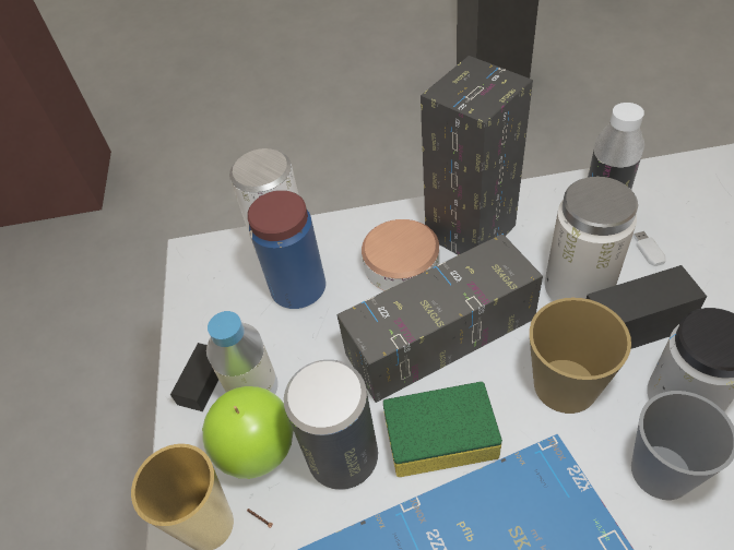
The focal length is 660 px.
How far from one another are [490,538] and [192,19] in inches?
91.49

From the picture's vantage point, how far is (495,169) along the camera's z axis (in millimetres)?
647

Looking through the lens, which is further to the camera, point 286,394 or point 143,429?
point 143,429

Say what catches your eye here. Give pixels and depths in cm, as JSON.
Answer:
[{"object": "bottle", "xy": [238, 354], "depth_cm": 58.8}, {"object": "sponge", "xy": [441, 429], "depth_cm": 58.2}, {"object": "cup", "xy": [576, 350], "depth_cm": 63.7}]

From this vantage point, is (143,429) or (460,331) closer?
(460,331)

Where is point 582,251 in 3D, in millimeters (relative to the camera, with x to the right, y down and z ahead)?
(197, -21, 611)

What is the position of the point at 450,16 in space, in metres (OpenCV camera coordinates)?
(0.284, -0.877, 2.258)

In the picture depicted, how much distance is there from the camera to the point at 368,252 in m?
0.718

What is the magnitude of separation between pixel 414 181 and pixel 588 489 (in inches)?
50.79

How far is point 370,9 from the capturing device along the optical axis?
2.339 meters

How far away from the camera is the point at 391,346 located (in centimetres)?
59.6

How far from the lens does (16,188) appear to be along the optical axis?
5.651 feet

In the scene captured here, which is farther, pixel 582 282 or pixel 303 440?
pixel 582 282

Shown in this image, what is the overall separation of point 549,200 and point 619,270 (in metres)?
0.169

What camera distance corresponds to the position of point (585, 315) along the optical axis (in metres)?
0.603

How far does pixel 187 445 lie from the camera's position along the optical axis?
1.726 ft

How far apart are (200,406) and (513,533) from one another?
0.312 metres

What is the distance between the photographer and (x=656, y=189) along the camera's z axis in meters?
0.783
